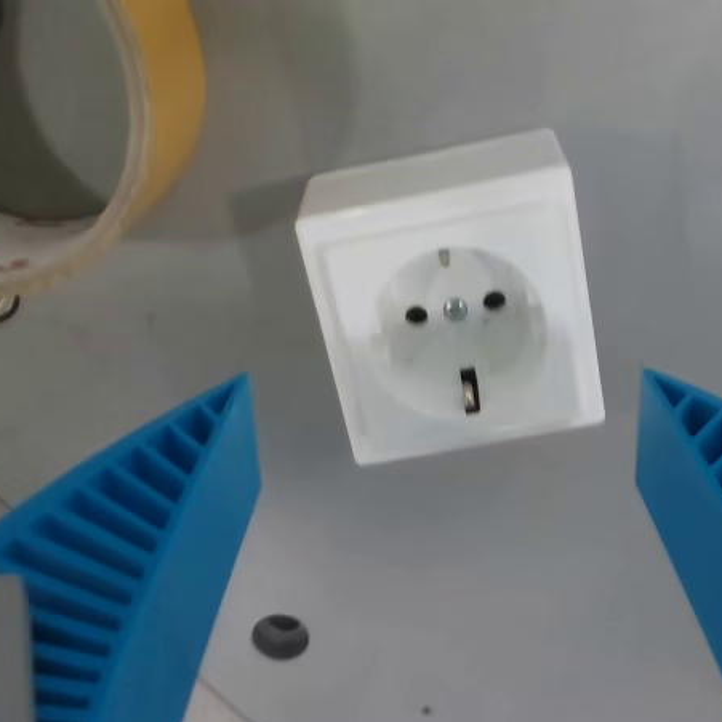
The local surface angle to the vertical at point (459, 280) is 67°.
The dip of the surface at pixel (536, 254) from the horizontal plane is 4°.
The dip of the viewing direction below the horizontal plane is 68°.
